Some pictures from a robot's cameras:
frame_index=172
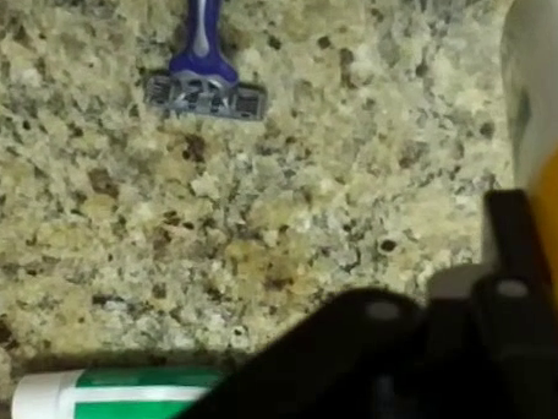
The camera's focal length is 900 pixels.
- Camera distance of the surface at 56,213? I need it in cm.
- About 34.7 centimeters.
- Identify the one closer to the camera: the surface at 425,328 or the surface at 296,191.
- The surface at 425,328.
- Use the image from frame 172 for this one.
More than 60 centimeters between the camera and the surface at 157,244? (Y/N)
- N.
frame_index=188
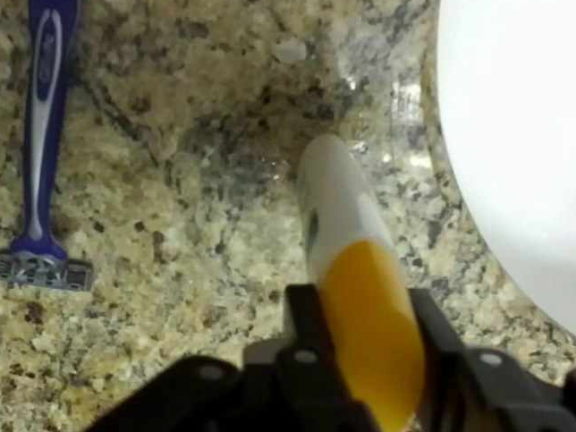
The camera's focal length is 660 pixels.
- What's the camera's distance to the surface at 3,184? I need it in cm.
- About 25.1 centimeters.
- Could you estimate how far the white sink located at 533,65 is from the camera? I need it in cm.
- About 25.1 centimeters.
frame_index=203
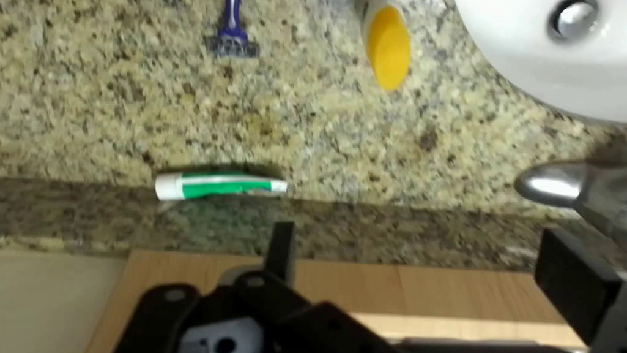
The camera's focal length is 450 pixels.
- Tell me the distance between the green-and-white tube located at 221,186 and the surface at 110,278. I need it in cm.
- About 11.6 centimeters.
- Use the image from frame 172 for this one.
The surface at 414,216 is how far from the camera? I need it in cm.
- About 32.3 centimeters.
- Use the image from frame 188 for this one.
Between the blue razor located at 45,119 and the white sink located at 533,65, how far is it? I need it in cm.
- About 17.7 centimeters.
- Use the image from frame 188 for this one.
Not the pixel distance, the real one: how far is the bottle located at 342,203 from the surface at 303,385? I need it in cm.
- About 8.6 centimeters.
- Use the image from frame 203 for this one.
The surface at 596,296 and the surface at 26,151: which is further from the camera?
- The surface at 26,151.
